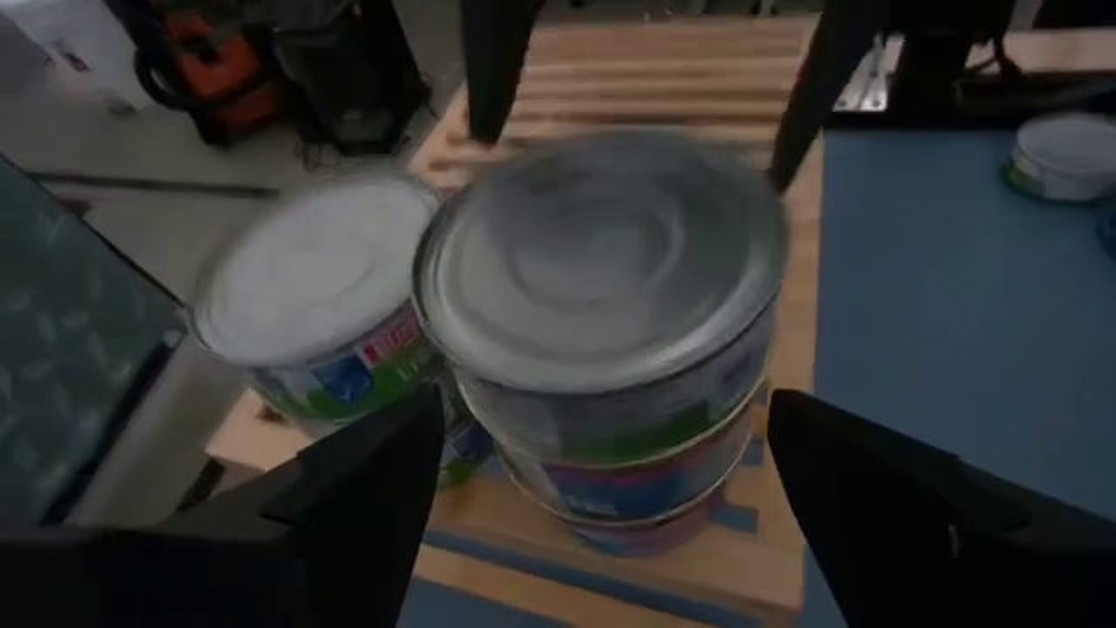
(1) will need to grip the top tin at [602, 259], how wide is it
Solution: approx. 3.1 inches
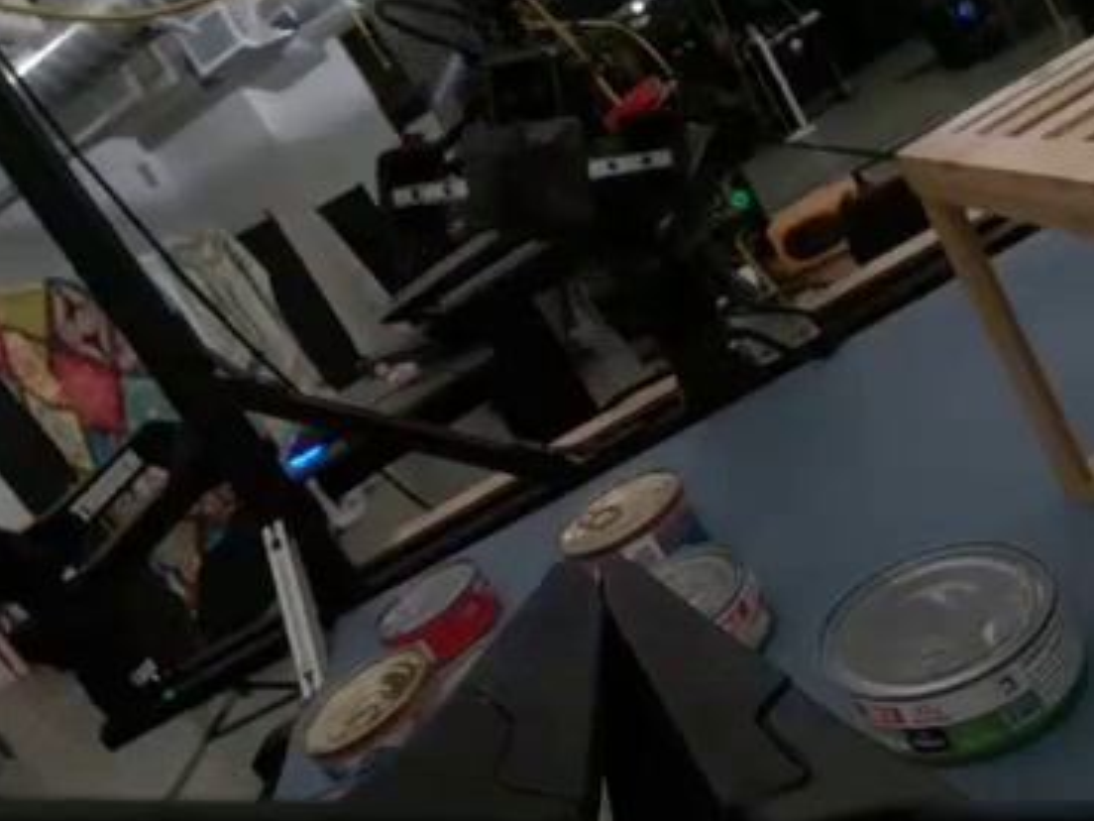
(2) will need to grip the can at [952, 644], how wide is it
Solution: approx. 2.9 inches
